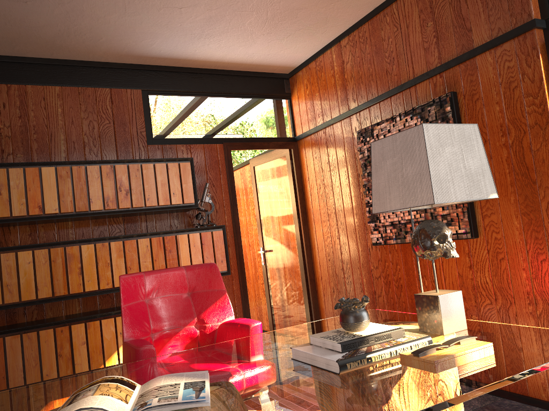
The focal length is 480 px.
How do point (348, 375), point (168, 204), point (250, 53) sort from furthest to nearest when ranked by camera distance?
point (250, 53), point (168, 204), point (348, 375)

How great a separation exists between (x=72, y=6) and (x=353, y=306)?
248 cm

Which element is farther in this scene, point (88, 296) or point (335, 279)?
point (335, 279)

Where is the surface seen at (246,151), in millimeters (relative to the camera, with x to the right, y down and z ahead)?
(-757, -1493, 13041)

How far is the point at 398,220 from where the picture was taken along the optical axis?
324cm

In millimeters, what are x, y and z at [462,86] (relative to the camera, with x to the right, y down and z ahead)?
(1102, -694, 2780)

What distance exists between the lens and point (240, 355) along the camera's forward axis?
1744 mm

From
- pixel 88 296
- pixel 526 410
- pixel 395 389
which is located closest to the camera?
pixel 395 389

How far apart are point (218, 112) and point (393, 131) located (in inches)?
63.8

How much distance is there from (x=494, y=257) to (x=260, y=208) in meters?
2.63

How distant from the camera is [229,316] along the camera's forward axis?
2.60m

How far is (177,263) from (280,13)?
1.91m

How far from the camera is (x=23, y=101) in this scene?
3426mm

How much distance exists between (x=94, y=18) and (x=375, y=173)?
2234 mm

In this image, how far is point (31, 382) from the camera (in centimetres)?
296

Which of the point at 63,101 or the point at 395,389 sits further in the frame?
the point at 63,101

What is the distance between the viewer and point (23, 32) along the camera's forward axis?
3.10 m

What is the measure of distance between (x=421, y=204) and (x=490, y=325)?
0.55m

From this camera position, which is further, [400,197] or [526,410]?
[526,410]

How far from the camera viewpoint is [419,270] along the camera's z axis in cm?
183

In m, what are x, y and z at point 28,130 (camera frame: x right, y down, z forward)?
(-1.77, -0.54, 3.42)

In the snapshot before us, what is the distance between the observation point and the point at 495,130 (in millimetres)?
2615

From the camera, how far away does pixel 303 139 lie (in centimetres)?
436
